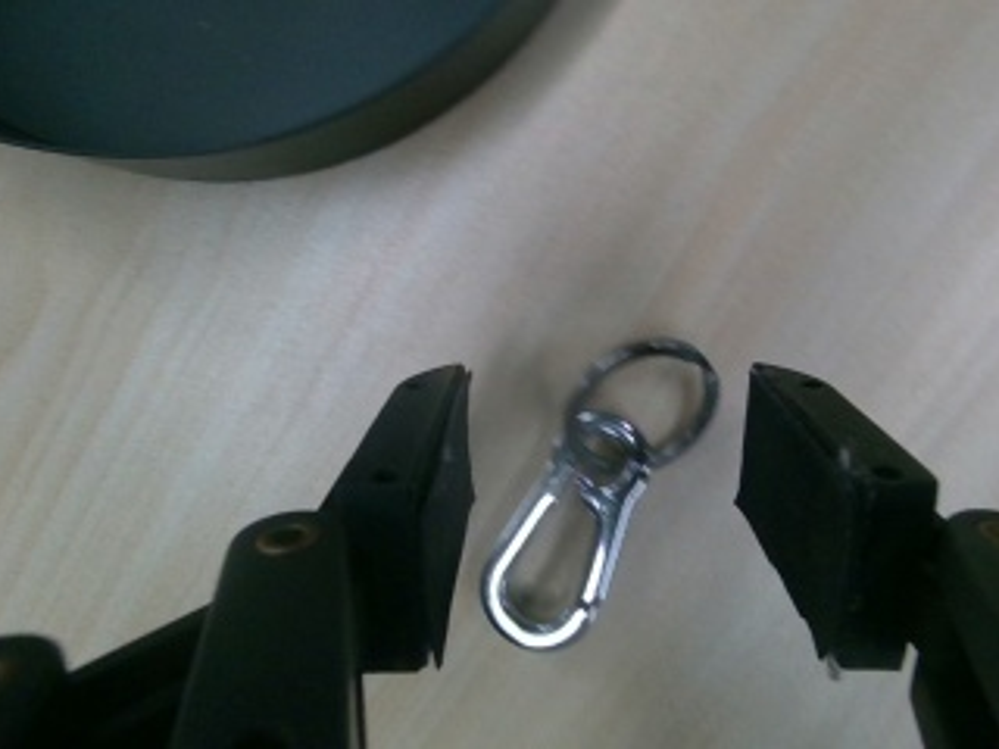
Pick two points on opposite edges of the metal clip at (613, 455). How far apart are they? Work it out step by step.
Physical size ≈ 6.8 cm
Opposite edges: (510, 637), (679, 341)
Apparent size = √((679 - 510)² + (637 - 341)²) = 341 px
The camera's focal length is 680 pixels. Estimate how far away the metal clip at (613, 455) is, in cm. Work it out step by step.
Distance = focal length × physical size / apparent size = 680 × 6.8 / 341 = 13.6 cm
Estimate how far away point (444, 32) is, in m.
0.120
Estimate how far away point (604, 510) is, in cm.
13.5
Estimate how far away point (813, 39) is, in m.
0.124
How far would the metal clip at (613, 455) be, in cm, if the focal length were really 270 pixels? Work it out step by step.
Distance = focal length × physical size / apparent size = 270 × 6.8 / 341 = 5.4 cm
